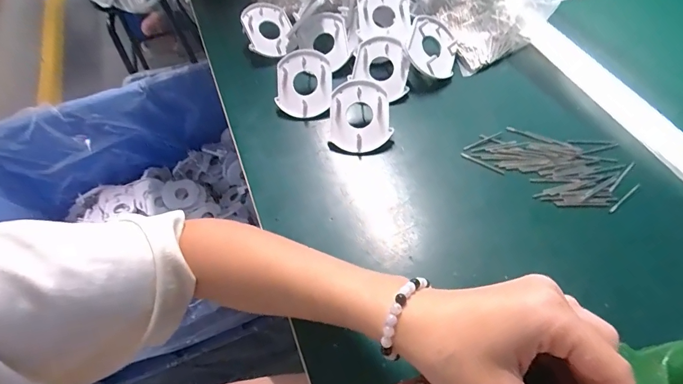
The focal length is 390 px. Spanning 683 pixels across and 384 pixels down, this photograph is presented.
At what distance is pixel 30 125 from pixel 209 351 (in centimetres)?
48.8

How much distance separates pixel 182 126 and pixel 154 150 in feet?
0.252

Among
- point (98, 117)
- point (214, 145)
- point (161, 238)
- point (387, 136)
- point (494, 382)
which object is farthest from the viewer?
point (214, 145)

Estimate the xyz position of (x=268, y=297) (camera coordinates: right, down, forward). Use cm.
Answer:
(-4.9, 7.1, 26.2)

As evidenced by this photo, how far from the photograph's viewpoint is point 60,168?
731 mm

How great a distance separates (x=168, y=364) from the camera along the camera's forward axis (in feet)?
1.785

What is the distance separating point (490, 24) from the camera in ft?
1.505

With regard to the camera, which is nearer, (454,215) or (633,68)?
(454,215)

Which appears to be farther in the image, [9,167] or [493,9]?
[9,167]

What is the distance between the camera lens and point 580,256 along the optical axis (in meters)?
0.307

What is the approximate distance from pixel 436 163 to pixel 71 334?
0.302m

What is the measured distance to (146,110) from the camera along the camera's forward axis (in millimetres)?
718

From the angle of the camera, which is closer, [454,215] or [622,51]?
[454,215]

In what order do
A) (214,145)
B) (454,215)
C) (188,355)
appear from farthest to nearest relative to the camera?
(214,145) → (188,355) → (454,215)

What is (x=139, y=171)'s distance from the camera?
800 millimetres

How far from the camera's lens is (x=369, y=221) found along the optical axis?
13.32 inches

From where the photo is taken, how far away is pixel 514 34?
45.2 cm

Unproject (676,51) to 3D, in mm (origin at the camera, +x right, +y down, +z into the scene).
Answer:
(351, -147, 410)

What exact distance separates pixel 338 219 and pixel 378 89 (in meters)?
0.135

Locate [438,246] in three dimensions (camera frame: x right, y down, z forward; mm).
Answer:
(79, 45, 320)

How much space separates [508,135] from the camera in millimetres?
376

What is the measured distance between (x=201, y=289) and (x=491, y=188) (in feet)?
0.829

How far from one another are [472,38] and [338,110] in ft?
0.631
